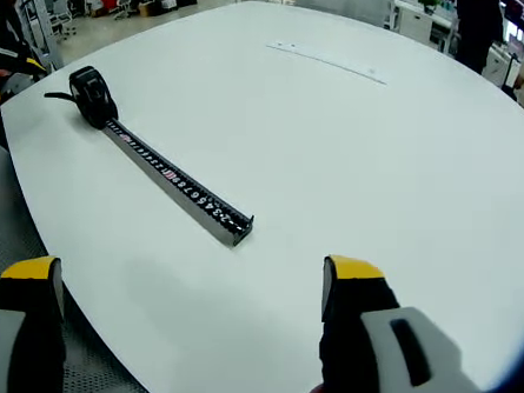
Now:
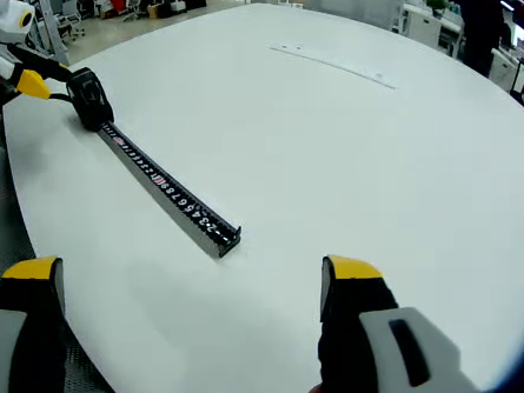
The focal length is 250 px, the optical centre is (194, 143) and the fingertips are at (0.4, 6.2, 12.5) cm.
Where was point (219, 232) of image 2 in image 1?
[232, 221]
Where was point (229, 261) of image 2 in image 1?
[241, 250]
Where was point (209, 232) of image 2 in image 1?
[222, 222]
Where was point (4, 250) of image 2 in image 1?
[13, 250]
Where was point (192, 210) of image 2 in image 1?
[205, 202]
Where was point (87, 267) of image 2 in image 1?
[93, 264]
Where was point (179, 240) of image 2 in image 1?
[191, 232]
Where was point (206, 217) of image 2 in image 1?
[219, 208]
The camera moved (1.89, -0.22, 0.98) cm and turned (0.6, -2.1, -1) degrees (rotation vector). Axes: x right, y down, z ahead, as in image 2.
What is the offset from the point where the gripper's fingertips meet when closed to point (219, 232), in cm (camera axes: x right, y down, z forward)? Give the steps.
Match in image 1: (232, 221)
Lens distortion: small
With the camera's turn undone = (232, 221) rotated by (-0.6, 2.1, 1) degrees = (240, 225)
Shift in x = 240 - 219 = 21 px
Pixels from centre = 240 - 194 = 46 px
Depth = (focal length × move right - pixels from centre × move ahead) / shift = (250 × 1.89 - 46 × 0.98) / 21 = (472.5 - 45.08) / 21 = 427.42 / 21 = 20.4 cm
Right of the camera ≈ 2.1 cm
Down from the camera ≈ 7.6 cm
From the fingertips = (right, down, depth) - fingertips = (2.1, 7.6, 20.4) - (0.4, 6.2, 12.5) = (1.7, 1.4, 7.9) cm
Between the fingers? no
